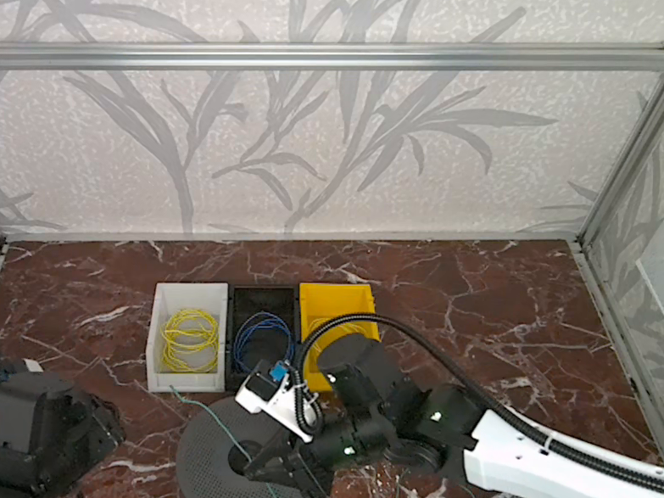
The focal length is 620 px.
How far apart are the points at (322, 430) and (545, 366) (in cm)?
56.9
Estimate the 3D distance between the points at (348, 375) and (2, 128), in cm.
80.2
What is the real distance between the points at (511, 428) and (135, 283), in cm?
79.4
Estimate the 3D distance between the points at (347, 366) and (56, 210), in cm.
82.8
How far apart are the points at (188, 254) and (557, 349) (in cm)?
69.1
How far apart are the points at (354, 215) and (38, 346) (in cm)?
64.5
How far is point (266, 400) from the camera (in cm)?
66.0
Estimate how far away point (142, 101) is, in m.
1.05
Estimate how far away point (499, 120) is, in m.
1.09
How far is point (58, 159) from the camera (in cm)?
113.7
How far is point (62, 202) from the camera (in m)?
1.21
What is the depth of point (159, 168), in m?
1.16
